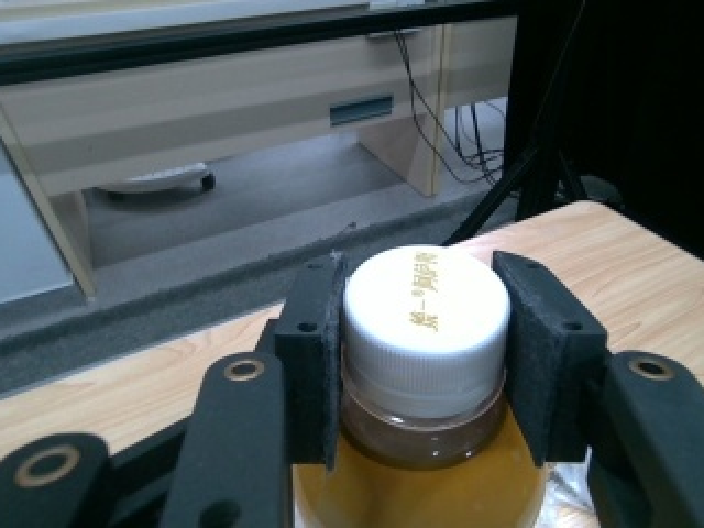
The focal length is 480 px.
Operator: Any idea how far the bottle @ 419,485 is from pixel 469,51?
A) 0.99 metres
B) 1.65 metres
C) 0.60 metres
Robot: B)
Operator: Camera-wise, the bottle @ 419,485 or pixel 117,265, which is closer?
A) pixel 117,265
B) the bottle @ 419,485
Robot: B)
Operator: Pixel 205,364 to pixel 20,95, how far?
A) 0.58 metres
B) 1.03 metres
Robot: B)
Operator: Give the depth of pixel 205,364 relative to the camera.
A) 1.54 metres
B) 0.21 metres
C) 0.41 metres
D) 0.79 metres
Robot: C)
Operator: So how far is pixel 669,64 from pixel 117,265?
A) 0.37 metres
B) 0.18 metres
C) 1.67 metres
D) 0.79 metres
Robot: C)
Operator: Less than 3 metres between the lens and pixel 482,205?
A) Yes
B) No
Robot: A)
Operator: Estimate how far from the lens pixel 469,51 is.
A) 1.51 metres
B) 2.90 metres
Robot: A)
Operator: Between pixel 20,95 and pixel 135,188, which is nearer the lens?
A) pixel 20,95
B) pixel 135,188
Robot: A)
